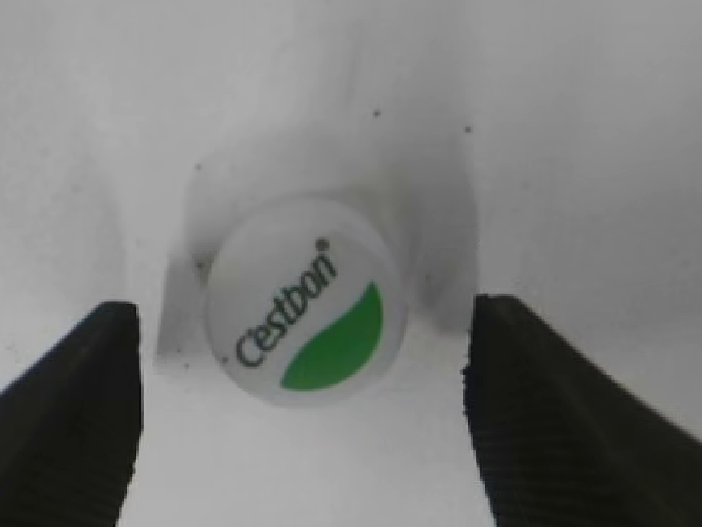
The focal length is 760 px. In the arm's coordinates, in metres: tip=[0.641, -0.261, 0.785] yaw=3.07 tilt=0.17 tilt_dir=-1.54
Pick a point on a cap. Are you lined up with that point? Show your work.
Cap: at (304, 313)
Going straight down, the gripper lands at: (309, 357)
Error right in the image ≈ -0.001 m
Error up in the image ≈ 0.013 m
Image right, in the arm's axes = (cos(yaw), sin(yaw)) = (cos(3.07), sin(3.07)) = (-0.997, 0.072)
Image up, in the arm's axes = (-sin(yaw), cos(yaw)) = (-0.072, -0.997)
Move = error right × image right + error up × image up = -0.001 × (-0.997, 0.072) + 0.013 × (-0.072, -0.997) = (0.000, -0.013) m
New position = tip + move = (0.641, -0.261) + (0.000, -0.013) = (0.641, -0.274) m
Length of the move = √(0.000² + (-0.013)²) = 0.013 m
Lined up (within 0.02 m)? 0.013 < 0.02, so yes
